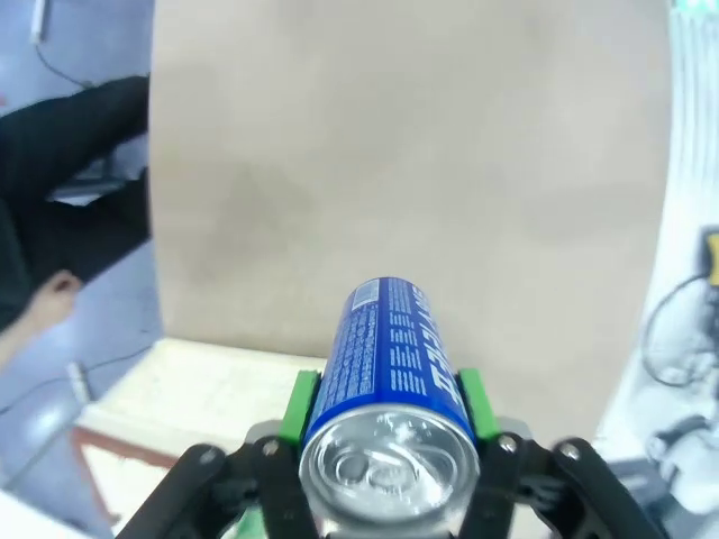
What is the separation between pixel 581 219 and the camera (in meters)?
0.393

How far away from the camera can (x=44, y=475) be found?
194.8 centimetres

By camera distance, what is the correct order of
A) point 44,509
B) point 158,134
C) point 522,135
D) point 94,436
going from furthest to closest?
point 44,509
point 158,134
point 522,135
point 94,436

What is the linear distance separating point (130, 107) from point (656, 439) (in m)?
1.229

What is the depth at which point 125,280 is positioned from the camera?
1453 millimetres

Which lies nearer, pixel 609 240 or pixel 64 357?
pixel 609 240

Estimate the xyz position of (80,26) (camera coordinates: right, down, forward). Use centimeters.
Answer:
(-111.5, -101.0, 113.3)

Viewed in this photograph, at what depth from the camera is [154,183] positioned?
420 millimetres

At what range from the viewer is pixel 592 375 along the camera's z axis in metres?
0.451

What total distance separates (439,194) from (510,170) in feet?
0.257

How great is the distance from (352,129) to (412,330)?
0.295 m

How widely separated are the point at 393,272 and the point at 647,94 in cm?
35.8

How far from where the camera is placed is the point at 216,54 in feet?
1.211

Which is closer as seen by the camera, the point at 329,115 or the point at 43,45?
the point at 329,115

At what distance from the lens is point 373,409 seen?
3.91 inches

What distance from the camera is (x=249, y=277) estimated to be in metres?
0.447

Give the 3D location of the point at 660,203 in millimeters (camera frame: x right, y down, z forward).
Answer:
(351, -85, 375)

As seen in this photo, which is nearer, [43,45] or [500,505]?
[500,505]

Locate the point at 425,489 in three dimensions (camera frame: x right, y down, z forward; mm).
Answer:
(19, 59, 102)

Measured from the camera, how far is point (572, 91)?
0.351 m

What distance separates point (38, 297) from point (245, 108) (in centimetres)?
54.3

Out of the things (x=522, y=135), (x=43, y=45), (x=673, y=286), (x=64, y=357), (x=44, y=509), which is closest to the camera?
(x=522, y=135)

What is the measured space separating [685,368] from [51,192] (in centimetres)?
121.6
